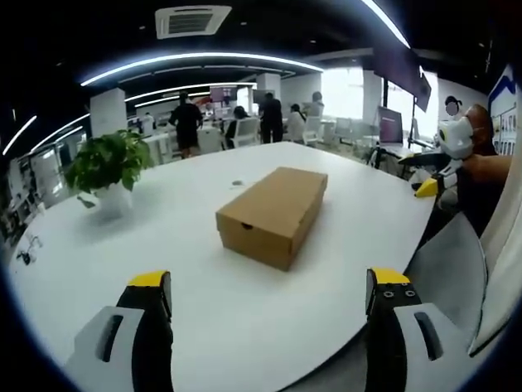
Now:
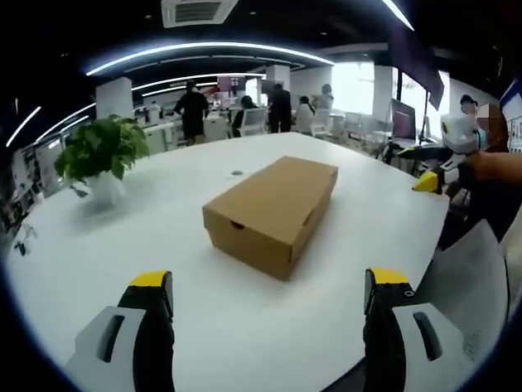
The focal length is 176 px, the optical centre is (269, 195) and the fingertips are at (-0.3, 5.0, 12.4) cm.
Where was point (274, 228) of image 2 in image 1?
[277, 226]
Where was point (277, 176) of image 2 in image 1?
[275, 186]
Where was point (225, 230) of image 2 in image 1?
[236, 231]
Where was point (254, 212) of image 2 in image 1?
[260, 214]
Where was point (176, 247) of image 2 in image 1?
[190, 249]
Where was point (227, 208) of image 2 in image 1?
[237, 212]
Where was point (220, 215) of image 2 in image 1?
[232, 218]
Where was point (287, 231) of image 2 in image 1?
[287, 227]
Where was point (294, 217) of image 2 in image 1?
[292, 216]
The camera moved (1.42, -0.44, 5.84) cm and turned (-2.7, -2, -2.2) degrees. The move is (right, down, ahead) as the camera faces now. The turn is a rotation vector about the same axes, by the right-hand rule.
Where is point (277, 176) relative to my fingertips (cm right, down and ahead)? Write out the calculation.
Same point in image 1: (275, 186)
Lens distortion: small
Without the rotation = (275, 186) rotated by (2.7, 2, 2.2) degrees = (282, 178)
Shift in x = 282 − 277 = 5 px, too small to triangulate
Depth ≈ 36.0 cm
Right of the camera ≈ 1.6 cm
Down from the camera ≈ -3.7 cm
Offset = (right, down, depth) − fingertips = (1.6, -3.7, 36.0) − (-0.3, 5.0, 12.4) = (1.9, -8.7, 23.6) cm
Would closing now pinch that exact spot? no
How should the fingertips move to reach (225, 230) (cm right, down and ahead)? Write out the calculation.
Same point in image 1: (236, 231)
Lens distortion: small
Without the rotation = (236, 231) rotated by (2.7, 2, 2.2) degrees = (241, 221)
Shift in x = 241 − 225 = 16 px
Pixels from centre = 241 − 269 = -28 px
Depth = (focal length × move right − pixels from centre × move ahead) / shift = (176 × 1.42 − (-28) × 5.84) / 16 = (249.92 − (-163.52)) / 16 = 413.44 / 16 = 25.8 cm
Right of the camera ≈ -6.7 cm
Down from the camera ≈ 5.5 cm
Offset = (right, down, depth) − fingertips = (-6.7, 5.5, 25.8) − (-0.3, 5.0, 12.4) = (-6.4, 0.5, 13.4) cm
Would closing now pinch that exact spot? no
